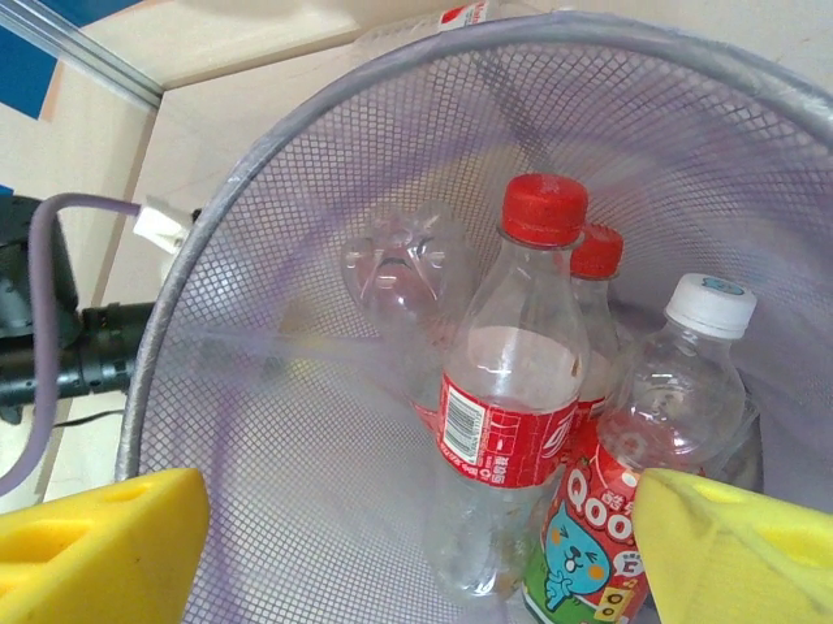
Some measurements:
If a divider were set up midway between the white-capped bottle located at (683, 391) and the red-capped bottle located at (513, 391), which compartment would the white-capped bottle located at (683, 391) end up in, from the camera's view: left or right? -> right
If the white-capped bottle located at (683, 391) is pushed straight away from the red-capped bottle located at (513, 391), which way does the white-capped bottle located at (683, 391) slide in the image, right or left? -> right
Does the left side of the frame lie nearer to the bin located at (260, 391) than the right side does? -> yes
Which way must the camera pan, left or right, for the bin located at (260, 391) to arrive at the middle of the frame? -> left
